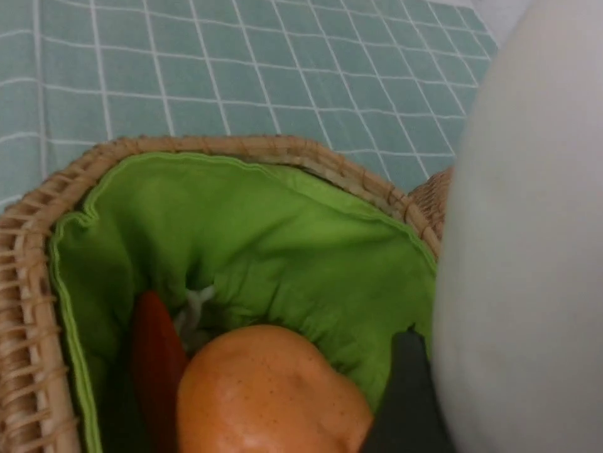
Prompt: Tell me the depth offset from the spot at (x=153, y=343) to the spot at (x=461, y=53). Roughly is fine.
Response: Around 46 cm.

Prompt: How far into the scene is the spot at (x=222, y=95), counting from the camera? Roughly is fine.
Response: Around 49 cm.

Prompt: Ranking the spot at (x=15, y=63) and the spot at (x=182, y=212) by distance from the camera, which comes out farther?
Response: The spot at (x=15, y=63).

